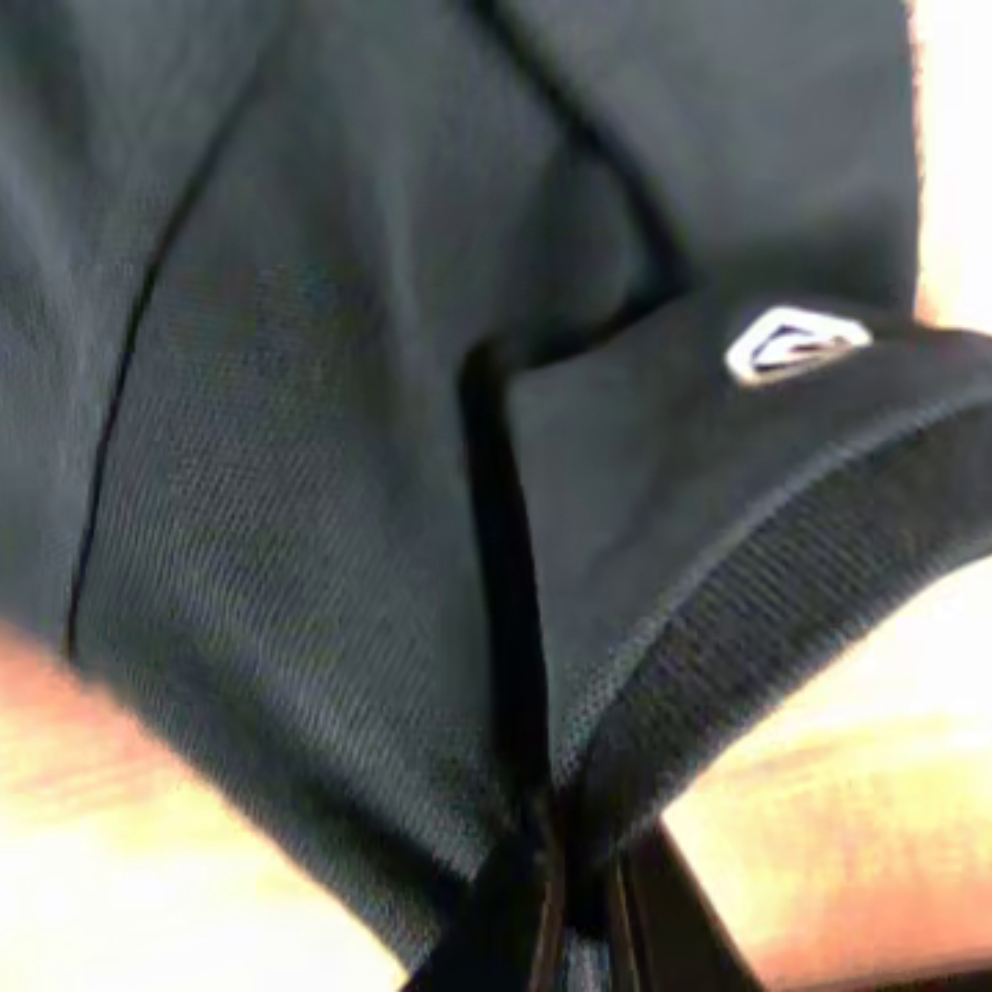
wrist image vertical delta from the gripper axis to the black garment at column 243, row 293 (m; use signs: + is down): -0.033
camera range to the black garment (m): 0.178
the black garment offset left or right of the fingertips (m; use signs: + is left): 0.072
